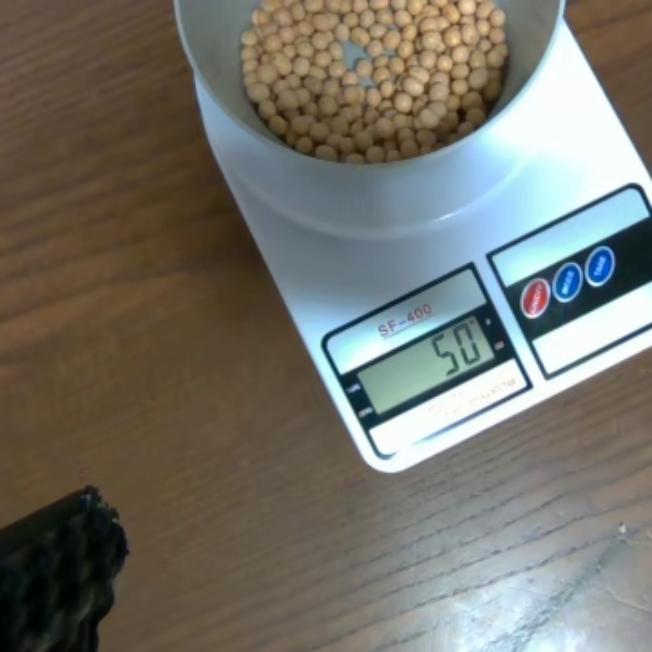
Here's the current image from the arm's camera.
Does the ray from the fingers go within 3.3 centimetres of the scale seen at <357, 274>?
Yep
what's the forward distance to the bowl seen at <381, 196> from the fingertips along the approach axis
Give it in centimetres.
I'd say 13.4 centimetres.
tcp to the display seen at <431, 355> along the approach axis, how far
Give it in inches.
About 5.2 inches.
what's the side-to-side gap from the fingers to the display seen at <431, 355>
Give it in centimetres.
Looks like 1.3 centimetres to the right.
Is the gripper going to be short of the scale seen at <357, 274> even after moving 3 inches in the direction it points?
Yep
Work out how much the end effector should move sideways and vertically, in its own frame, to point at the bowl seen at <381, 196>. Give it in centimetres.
It's 0.6 centimetres to the left and 2.3 centimetres up in the gripper's frame.
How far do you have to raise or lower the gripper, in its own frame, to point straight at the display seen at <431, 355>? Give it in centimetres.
Shift 4.0 centimetres down.
